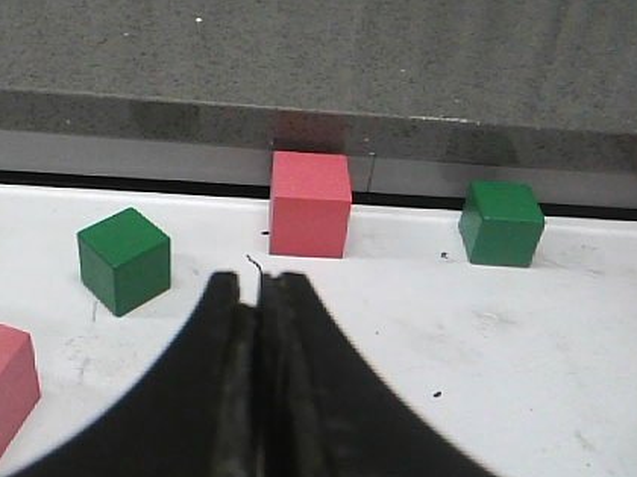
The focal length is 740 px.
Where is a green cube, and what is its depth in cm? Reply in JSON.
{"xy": [125, 252], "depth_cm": 51.1}
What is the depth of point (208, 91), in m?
0.607
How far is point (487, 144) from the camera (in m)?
0.610
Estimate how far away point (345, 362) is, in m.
0.091
